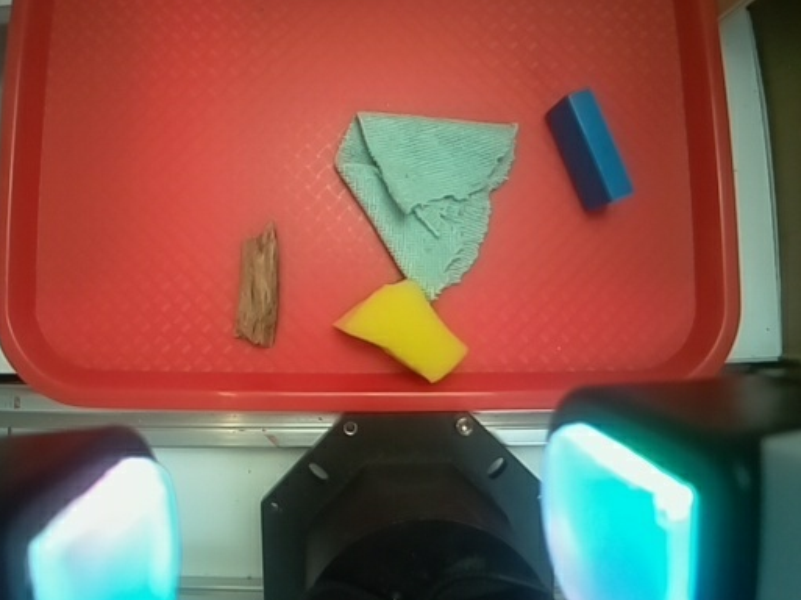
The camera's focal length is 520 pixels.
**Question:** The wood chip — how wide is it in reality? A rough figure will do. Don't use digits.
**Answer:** Twenty-two millimetres

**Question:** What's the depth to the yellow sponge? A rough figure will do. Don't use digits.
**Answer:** Two hundred fifty-three millimetres

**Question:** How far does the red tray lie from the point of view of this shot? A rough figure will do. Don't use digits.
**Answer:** Two hundred eighty-seven millimetres

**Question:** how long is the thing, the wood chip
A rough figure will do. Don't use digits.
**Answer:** Sixty-three millimetres

